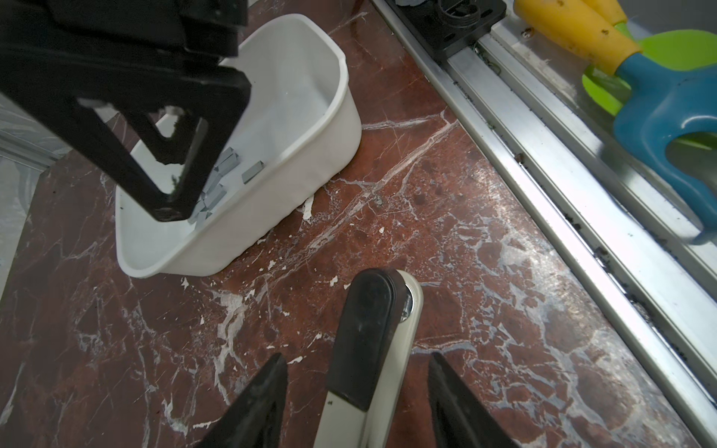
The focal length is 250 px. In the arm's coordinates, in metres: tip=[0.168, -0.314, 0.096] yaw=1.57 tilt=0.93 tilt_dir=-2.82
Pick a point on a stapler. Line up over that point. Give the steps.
Stapler: pixel (369, 310)
Spot straight below the gripper: (382, 360)
Error right in the image: about -0.005 m
Error up in the image: about 0.022 m
Image right, in the arm's axes = (cos(yaw), sin(yaw)) = (cos(1.57), sin(1.57)) = (0.001, 1.000)
Image up, in the arm's axes = (-sin(yaw), cos(yaw)) = (-1.000, 0.001)
Move = error right * image right + error up * image up = -0.005 * (0.001, 1.000) + 0.022 * (-1.000, 0.001) = (-0.022, -0.005) m
Goal = tip + move = (0.168, -0.314) + (-0.022, -0.005) = (0.146, -0.319) m
Length of the move = sqrt((-0.022)^2 + (-0.005)^2) = 0.023 m
Lined up already (within 0.02 m)? 0.023 >= 0.02, so no
